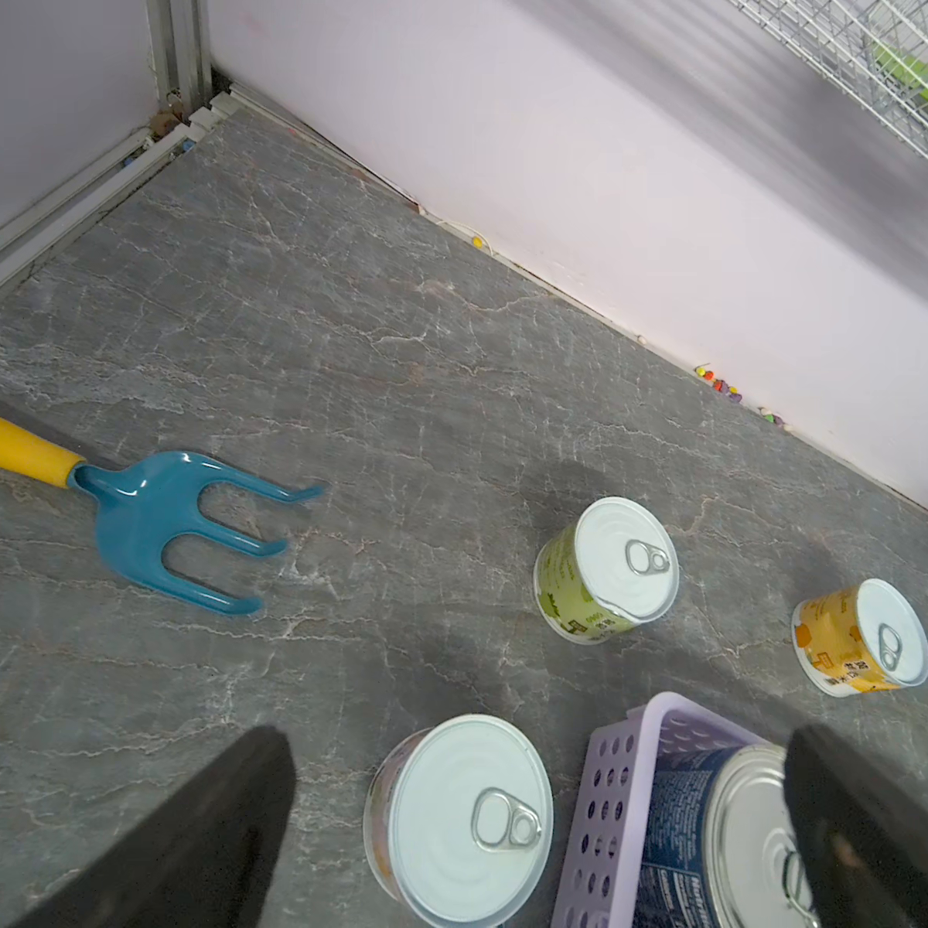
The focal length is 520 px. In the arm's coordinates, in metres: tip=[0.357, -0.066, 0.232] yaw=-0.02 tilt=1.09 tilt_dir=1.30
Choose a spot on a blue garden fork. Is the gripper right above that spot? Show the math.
Blue garden fork: at (145, 497)
Going straight down, the gripper lands at: (342, 791)
Gap right in the image ~ -0.126 m
Gap up in the image ~ 0.123 m
Image right, in the arm's axes = (cos(yaw), sin(yaw)) = (cos(-0.02), sin(-0.02)) = (1.000, -0.020)
Image up, in the arm's axes = (-sin(yaw), cos(yaw)) = (0.020, 1.000)
Move = gap right * image right + gap up * image up = -0.126 * (1.000, -0.020) + 0.123 * (0.020, 1.000) = (-0.124, 0.126) m
Goal = tip + move = (0.357, -0.066) + (-0.124, 0.126) = (0.233, 0.060) m
Distance to move = sqrt((-0.124)**2 + 0.126**2) = 0.177 m
Lined up (within 0.02 m)? 0.177 >= 0.02, so no
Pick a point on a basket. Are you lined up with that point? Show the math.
Basket: at (670, 726)
Going straight down, the gripper lands at: (342, 791)
Gap right in the image ~ 0.153 m
Gap up in the image ~ 0.028 m
Image right, in the arm's axes = (cos(yaw), sin(yaw)) = (cos(-0.02), sin(-0.02)) = (1.000, -0.020)
Image up, in the arm's axes = (-sin(yaw), cos(yaw)) = (0.020, 1.000)
Move = gap right * image right + gap up * image up = 0.153 * (1.000, -0.020) + 0.028 * (0.020, 1.000) = (0.154, 0.025) m
Goal = tip + move = (0.357, -0.066) + (0.154, 0.025) = (0.511, -0.041) m
Distance to move = sqrt(0.154**2 + 0.025**2) = 0.156 m
Lined up (within 0.02 m)? 0.156 >= 0.02, so no
